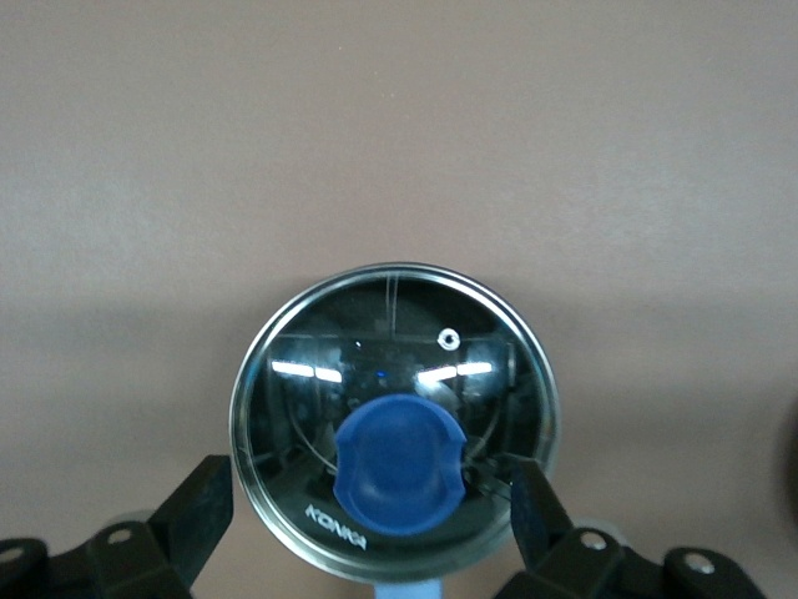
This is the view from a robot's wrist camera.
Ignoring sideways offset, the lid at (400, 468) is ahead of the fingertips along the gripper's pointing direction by 40 millimetres.
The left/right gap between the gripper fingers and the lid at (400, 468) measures 9 millimetres right.
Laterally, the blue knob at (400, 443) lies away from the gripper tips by 9 millimetres right.
